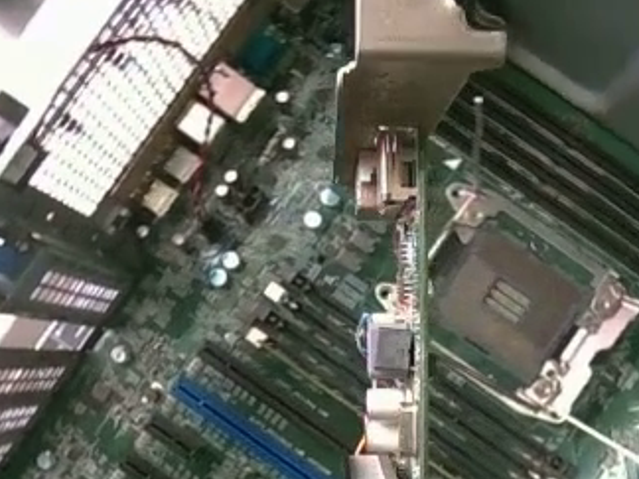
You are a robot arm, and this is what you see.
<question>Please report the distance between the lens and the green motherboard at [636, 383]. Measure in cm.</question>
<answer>34.1 cm</answer>
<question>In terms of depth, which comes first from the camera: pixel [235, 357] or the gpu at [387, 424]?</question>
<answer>the gpu at [387, 424]</answer>
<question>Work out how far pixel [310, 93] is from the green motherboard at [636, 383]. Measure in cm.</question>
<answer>19.8 cm</answer>
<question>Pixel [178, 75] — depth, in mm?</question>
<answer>322 mm</answer>
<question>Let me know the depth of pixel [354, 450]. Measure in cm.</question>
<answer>33.9 cm</answer>
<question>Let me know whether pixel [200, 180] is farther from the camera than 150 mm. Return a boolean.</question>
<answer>true</answer>
